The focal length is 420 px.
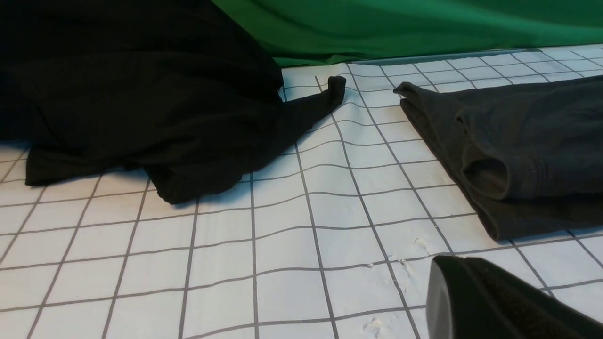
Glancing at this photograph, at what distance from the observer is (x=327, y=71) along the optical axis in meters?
0.59

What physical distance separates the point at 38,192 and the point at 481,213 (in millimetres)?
384

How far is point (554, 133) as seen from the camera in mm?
345

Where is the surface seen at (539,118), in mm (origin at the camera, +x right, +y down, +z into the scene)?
(201, -48, 365)

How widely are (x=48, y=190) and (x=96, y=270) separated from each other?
5.09 inches

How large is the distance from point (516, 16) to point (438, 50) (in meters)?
0.12

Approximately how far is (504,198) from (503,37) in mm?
403

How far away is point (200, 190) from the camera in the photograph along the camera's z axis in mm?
355

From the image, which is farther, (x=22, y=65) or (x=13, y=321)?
(x=22, y=65)

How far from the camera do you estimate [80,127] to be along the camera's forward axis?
0.37 m

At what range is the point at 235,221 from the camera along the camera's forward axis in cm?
34.5

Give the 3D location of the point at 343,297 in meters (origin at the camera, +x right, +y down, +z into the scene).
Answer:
(0.026, 0.081, 0.280)

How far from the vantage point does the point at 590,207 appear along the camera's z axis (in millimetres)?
324

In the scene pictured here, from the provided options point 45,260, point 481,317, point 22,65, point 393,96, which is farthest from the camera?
point 393,96

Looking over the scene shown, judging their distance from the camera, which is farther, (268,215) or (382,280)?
(268,215)

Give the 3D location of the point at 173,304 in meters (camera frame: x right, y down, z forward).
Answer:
(-0.085, 0.085, 0.280)

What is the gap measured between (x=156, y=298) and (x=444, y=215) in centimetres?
22.3

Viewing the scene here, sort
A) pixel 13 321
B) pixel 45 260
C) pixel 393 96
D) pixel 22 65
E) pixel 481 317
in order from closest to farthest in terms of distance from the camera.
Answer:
pixel 481 317, pixel 13 321, pixel 45 260, pixel 22 65, pixel 393 96

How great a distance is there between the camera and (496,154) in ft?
1.06

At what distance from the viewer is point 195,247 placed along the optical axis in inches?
12.70

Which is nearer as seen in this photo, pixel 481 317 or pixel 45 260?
pixel 481 317

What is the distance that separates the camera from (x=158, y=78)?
378mm

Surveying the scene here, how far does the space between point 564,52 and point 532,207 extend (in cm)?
41.0
